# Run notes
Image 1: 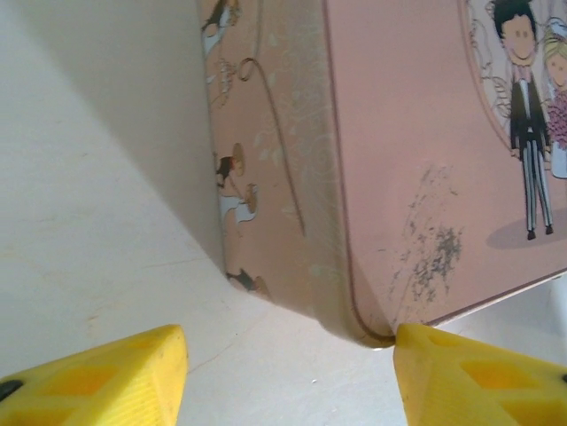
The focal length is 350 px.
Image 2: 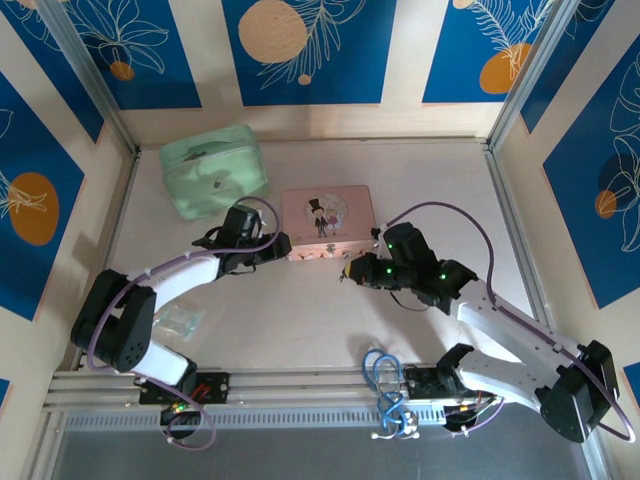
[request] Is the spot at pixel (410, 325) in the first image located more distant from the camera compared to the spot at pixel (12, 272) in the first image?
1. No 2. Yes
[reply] 1. No
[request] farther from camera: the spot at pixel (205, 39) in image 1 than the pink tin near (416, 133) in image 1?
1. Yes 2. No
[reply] 1. Yes
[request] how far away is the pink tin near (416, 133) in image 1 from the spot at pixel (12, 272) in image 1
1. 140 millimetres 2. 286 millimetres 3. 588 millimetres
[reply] 1. 140 millimetres
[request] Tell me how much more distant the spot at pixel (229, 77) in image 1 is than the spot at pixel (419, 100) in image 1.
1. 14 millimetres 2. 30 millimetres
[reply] 2. 30 millimetres
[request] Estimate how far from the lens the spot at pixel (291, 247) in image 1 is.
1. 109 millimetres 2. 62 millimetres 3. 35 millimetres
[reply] 1. 109 millimetres
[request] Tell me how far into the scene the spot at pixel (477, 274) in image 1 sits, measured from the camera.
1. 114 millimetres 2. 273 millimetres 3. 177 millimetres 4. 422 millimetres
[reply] 1. 114 millimetres
